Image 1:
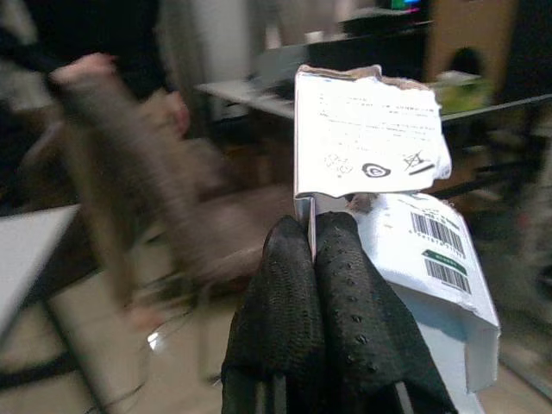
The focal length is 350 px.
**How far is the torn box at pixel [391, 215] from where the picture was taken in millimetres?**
132 mm

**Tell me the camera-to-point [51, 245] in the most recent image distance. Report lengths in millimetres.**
450 mm

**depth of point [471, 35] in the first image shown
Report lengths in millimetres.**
894 mm

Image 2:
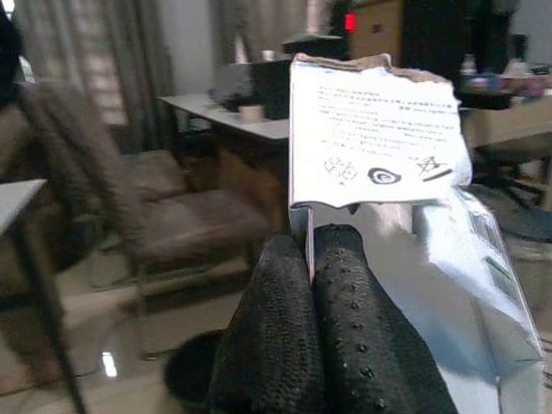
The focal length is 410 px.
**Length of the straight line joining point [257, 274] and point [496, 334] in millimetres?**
80 mm

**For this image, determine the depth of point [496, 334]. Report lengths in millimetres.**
119 mm

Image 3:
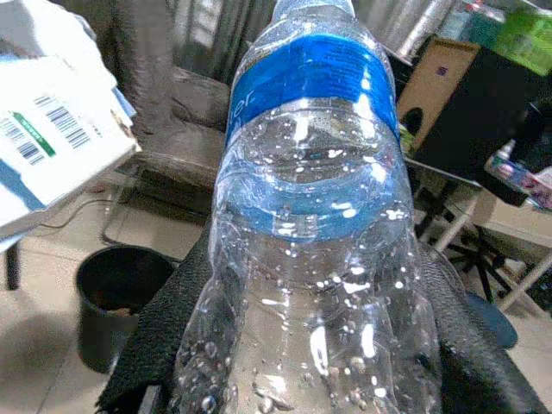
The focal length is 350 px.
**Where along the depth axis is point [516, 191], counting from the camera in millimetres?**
1041 mm

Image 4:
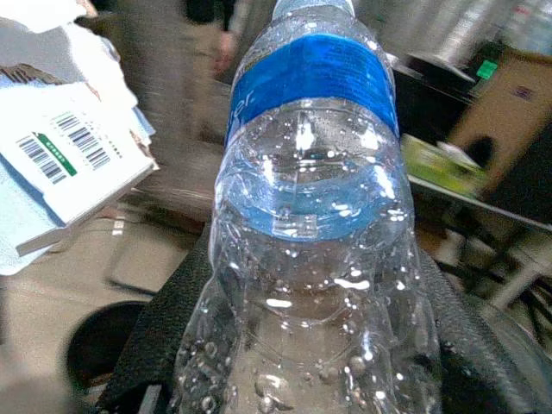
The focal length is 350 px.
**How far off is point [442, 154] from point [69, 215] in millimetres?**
856 mm

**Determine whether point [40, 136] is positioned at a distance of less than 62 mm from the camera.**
nope

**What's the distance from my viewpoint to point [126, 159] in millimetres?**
182 mm

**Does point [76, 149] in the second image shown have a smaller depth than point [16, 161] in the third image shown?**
nope

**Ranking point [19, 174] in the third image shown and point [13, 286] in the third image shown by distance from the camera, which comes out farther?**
point [13, 286] in the third image shown

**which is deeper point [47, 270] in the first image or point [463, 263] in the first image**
point [47, 270] in the first image

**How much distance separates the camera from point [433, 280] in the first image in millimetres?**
121 mm

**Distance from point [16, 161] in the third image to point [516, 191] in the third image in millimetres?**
1220 mm

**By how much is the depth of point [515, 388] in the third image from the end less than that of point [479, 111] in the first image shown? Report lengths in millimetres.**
753 mm

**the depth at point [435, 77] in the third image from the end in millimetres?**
140 mm

